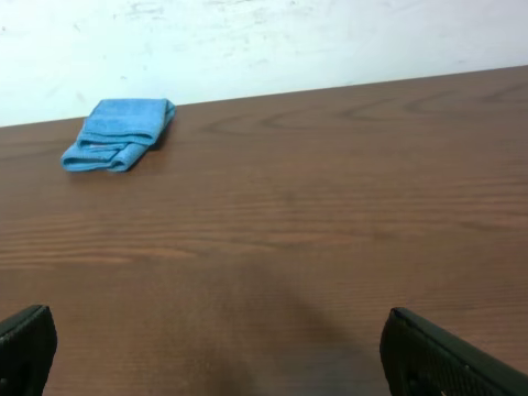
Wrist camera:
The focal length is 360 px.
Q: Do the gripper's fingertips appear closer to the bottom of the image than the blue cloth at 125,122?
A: Yes.
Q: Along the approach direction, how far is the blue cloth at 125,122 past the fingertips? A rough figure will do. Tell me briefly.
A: 16 inches.
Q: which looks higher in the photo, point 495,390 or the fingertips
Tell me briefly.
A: In the photo, the fingertips appear higher than point 495,390.
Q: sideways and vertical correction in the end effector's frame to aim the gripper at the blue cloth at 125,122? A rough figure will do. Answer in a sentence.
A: Move 5 inches left and 2 inches down.
